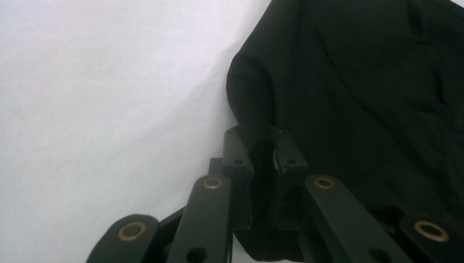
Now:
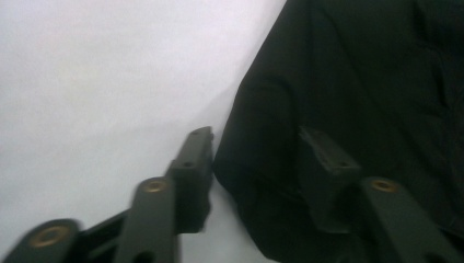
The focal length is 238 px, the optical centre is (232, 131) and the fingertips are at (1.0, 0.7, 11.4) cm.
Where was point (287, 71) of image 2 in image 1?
[272, 64]
